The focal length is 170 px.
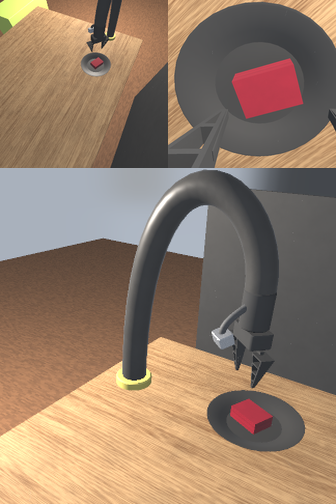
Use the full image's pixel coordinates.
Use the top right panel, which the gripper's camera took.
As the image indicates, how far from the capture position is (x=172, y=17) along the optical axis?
7.97 inches

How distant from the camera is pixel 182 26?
0.675 ft

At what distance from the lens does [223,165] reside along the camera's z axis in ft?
0.963

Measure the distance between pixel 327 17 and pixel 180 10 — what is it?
0.576 ft

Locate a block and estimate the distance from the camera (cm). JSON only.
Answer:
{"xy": [267, 88], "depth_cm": 19.8}

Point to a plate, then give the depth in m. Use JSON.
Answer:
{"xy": [249, 49], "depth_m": 0.207}

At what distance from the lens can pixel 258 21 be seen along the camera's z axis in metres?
0.184

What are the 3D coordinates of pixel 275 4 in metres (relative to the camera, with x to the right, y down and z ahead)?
(0.025, -0.084, 0.169)

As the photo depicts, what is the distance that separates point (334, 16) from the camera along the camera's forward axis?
7.41 inches

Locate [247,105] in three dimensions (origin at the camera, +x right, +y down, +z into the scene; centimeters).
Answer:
(-0.5, 2.6, 20.9)

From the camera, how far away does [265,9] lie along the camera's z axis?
6.84 inches

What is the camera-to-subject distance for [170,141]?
27.8 centimetres

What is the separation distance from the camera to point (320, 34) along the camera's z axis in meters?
0.179
